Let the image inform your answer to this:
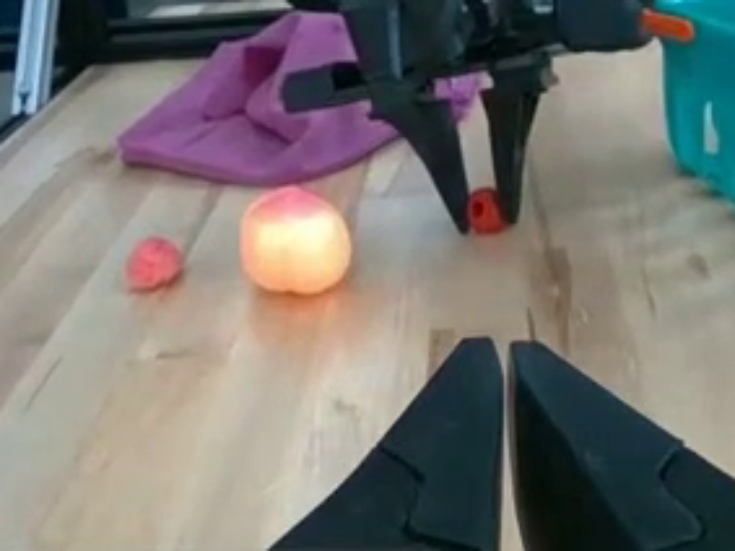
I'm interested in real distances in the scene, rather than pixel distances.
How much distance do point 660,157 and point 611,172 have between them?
37 millimetres

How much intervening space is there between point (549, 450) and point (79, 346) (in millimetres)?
349

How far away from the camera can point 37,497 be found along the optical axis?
32.1 cm

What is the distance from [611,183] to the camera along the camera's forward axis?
1.554 feet

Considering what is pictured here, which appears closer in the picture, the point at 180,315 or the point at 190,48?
the point at 180,315

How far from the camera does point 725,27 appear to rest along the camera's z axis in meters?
0.365

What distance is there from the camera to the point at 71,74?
2.498ft

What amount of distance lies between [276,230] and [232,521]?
0.141 m

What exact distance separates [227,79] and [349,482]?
57.8 centimetres

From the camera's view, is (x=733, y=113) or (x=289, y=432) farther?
(x=733, y=113)

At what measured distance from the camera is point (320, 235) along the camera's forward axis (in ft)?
1.286

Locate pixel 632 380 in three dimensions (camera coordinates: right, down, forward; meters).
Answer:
(0.106, 0.042, 0.332)

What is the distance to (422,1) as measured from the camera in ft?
1.132

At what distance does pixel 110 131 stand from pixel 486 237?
1.067ft

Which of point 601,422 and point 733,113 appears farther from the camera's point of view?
point 733,113

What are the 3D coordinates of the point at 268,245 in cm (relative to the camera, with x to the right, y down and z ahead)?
(-4.4, -1.4, 39.2)

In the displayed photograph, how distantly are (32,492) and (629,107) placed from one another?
1.414 ft

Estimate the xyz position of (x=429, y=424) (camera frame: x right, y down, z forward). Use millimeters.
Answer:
(6, 14, 80)

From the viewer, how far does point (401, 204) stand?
18.91 inches

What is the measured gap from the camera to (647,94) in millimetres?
580

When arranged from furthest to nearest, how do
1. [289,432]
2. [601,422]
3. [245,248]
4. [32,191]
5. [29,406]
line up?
[32,191], [245,248], [29,406], [289,432], [601,422]

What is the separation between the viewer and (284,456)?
0.322 metres

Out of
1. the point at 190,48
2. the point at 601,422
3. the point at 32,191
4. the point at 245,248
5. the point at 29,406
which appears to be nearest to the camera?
the point at 601,422
